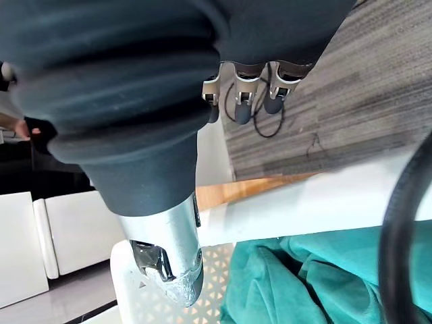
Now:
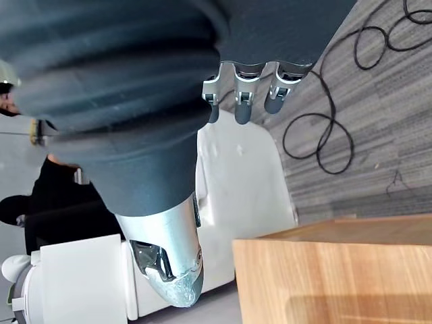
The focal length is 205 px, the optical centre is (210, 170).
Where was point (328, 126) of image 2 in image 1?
[264, 89]
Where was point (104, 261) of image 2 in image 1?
[13, 220]
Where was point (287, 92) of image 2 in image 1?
on the gripper
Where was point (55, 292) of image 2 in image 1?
out of view
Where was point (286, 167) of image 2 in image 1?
[227, 130]
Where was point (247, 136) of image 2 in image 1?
hidden
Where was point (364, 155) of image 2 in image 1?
[292, 119]
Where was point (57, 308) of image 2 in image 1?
out of view
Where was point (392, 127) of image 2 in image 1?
[316, 93]
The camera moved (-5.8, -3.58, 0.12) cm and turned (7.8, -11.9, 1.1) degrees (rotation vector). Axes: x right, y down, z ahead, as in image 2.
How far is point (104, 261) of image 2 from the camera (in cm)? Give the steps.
In image 1: (13, 220)
Lens distortion: small
Corrected for the turn = (13, 220) rotated by (-7.8, 11.9, -1.1) degrees = (77, 244)
Disparity in x = 77 - 104 = -27 px
Pixels from centre = 77 - 210 = -133 px
Depth = (focal length · move right - pixels from centre · move ahead) / disparity = (205 · (-5.8) - (-133) · 0.12) / (-27) = (-1189 - (-15.96)) / (-27) = -1173.04 / (-27) = 43.4 cm
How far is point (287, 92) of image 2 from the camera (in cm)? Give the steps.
In image 1: it moves with the camera, so can't triangulate
Estimated depth ≈ 16.6 cm
